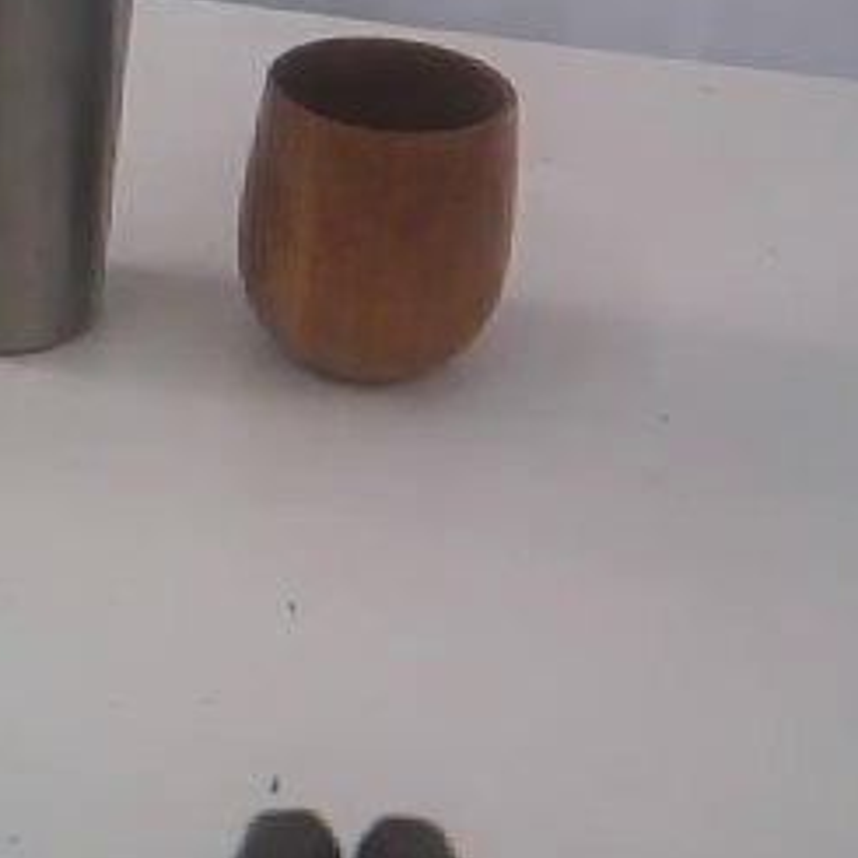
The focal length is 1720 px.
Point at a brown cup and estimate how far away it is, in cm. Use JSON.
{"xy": [383, 176], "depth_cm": 44.2}
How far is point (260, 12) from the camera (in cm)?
74.3
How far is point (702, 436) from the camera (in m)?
0.48
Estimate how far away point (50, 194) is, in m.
0.46
